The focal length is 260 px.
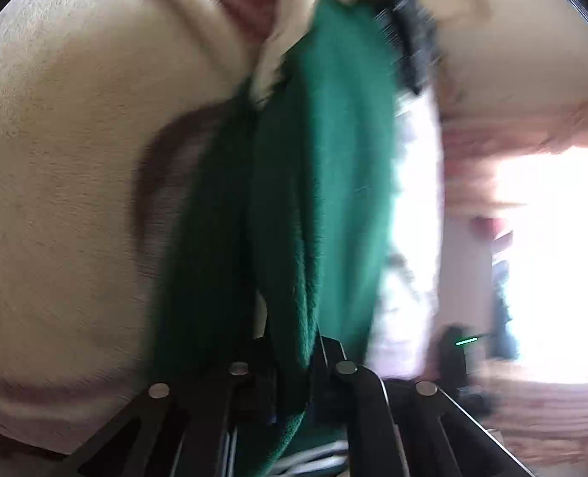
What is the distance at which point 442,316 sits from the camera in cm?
113.6

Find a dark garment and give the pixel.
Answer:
[409,33]

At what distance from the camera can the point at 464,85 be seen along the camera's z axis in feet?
3.957

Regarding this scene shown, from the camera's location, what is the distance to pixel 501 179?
1.023 m

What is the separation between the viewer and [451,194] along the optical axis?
48.05 inches

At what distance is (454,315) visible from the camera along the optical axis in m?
1.098

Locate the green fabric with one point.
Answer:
(321, 173)

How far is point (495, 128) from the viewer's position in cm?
108.6

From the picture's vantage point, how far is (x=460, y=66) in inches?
43.21

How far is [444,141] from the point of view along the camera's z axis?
4.337ft
